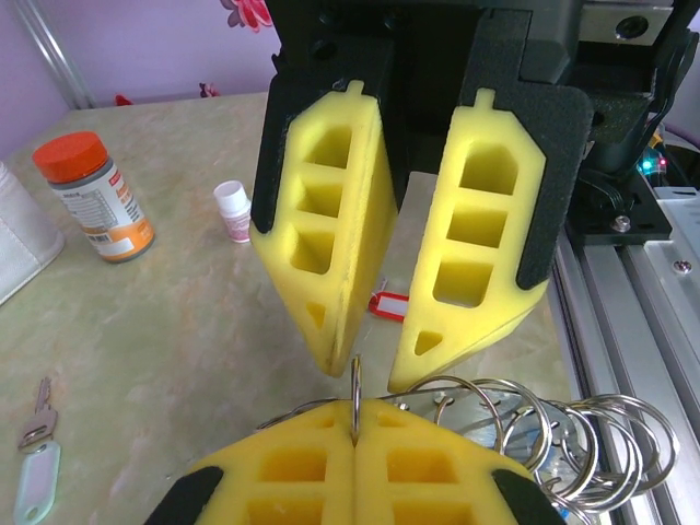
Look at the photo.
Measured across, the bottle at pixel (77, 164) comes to 5.2 cm.
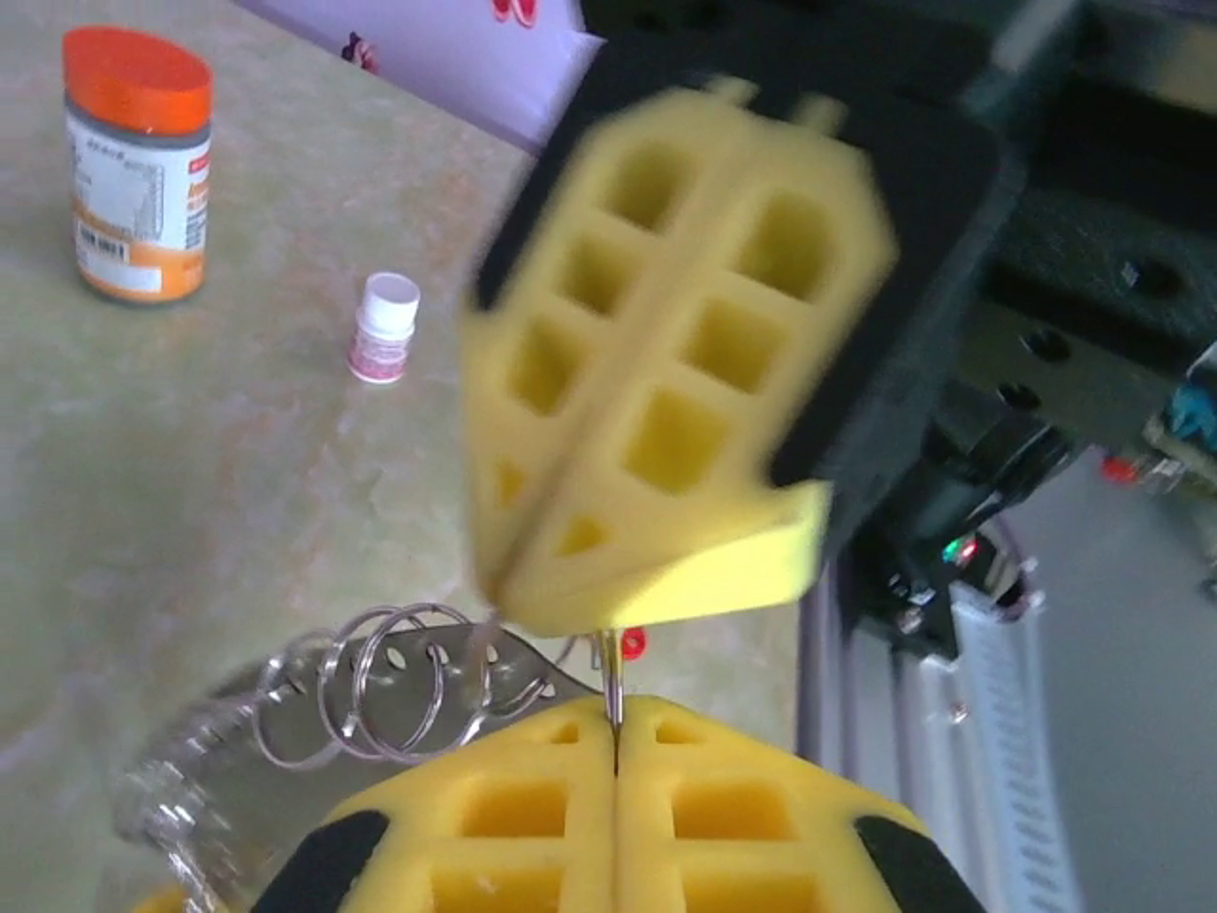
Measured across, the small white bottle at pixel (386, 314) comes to 2.7 cm.
